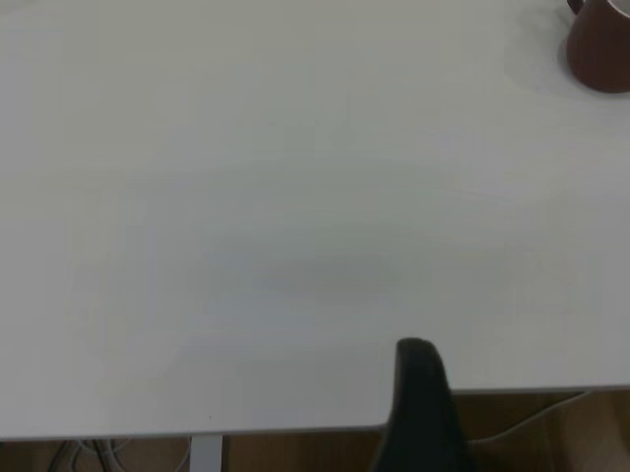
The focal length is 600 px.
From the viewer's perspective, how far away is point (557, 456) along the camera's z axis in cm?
135.2

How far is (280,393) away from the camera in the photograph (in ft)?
1.541

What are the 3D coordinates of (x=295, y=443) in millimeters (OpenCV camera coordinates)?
(-55, 424, 1276)

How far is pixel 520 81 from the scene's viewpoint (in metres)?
0.583

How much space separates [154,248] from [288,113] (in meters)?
0.179

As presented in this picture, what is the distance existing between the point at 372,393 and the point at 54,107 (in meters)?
0.400

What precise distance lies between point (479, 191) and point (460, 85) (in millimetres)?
116

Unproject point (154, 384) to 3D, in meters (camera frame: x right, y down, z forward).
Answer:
(-0.131, 0.111, 0.474)

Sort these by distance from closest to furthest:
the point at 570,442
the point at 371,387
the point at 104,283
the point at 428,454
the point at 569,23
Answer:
the point at 428,454 < the point at 371,387 < the point at 104,283 < the point at 569,23 < the point at 570,442

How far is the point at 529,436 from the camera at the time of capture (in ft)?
4.504

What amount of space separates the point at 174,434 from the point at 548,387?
0.288 m

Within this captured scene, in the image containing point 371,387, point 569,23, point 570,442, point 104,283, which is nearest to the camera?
point 371,387

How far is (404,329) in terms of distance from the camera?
488mm

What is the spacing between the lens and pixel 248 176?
54.7cm

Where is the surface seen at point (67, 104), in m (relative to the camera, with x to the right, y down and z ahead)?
(-0.243, -0.133, 0.582)

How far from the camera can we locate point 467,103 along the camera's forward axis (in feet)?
1.883

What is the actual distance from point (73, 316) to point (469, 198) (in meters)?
0.350

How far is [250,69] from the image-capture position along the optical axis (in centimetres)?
59.5

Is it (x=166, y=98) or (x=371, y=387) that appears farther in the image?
(x=166, y=98)

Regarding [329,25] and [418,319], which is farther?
[329,25]

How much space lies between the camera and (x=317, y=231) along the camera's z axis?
0.524 metres

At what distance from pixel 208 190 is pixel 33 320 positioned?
17.9 centimetres

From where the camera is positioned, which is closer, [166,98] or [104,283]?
[104,283]
